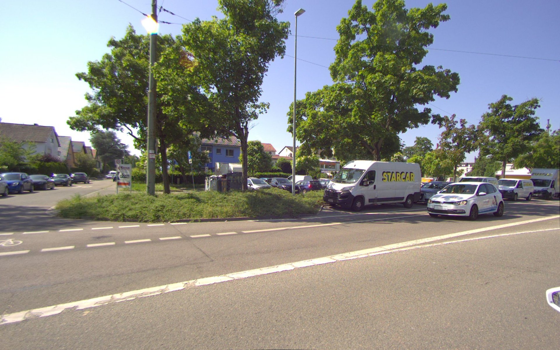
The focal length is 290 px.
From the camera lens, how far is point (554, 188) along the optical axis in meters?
30.4

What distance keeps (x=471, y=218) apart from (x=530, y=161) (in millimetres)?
37460

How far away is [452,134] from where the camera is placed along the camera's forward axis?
25092 mm

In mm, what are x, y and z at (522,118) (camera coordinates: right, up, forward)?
(23699, 5572, 28355)

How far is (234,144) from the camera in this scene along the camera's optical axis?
5306cm

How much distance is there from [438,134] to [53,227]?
28.5 metres

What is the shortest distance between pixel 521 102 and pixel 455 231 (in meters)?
30.2

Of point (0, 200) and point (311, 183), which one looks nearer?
point (0, 200)

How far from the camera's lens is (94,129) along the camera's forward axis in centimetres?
1804

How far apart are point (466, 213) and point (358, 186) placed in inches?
182

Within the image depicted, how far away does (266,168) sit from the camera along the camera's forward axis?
49559mm

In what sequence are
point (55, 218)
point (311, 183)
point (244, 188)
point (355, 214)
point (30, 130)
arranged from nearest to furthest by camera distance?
point (55, 218) → point (355, 214) → point (244, 188) → point (311, 183) → point (30, 130)

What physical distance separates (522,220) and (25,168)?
44.6 metres

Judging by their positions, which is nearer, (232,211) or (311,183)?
(232,211)

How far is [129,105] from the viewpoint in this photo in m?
17.4

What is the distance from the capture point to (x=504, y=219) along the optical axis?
1048 centimetres

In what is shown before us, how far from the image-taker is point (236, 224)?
349 inches

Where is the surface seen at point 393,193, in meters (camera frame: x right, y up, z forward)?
(6.02, -0.84, 15.46)

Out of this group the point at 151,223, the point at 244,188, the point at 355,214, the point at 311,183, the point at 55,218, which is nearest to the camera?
the point at 151,223

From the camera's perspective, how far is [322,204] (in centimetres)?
1510

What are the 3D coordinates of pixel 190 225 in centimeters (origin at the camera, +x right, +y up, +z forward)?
(-268, -135, 839)

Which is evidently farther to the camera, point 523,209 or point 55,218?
point 523,209

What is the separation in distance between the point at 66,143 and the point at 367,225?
3255 inches
